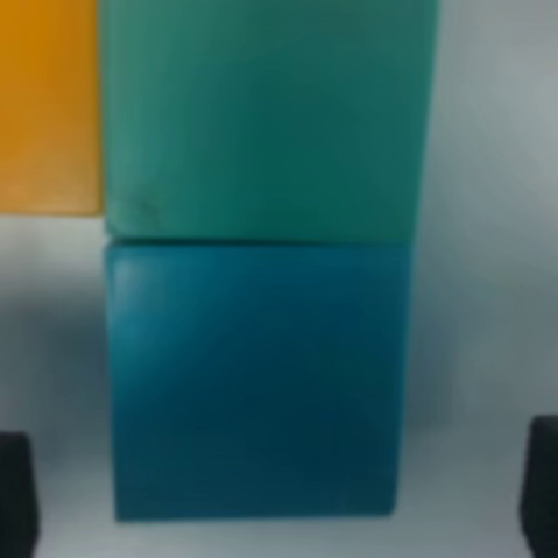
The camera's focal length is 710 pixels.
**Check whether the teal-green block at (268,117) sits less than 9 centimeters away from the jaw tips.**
Yes.

